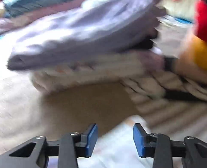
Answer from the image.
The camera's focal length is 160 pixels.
distance from the white garment @ (117,151) to the folded lavender garment @ (83,34) is roughly 16.8 cm
distance from point (150,42) to point (9,61) is roughly 24.2 cm
Of the two, the white garment @ (117,151) and the folded lavender garment @ (83,34), the farther is the folded lavender garment.
The distance of point (122,12) from point (13,53) is about 17.6 cm.
In terms of distance to the camera, between point (100,145) and point (179,84) the larger belongs to point (179,84).
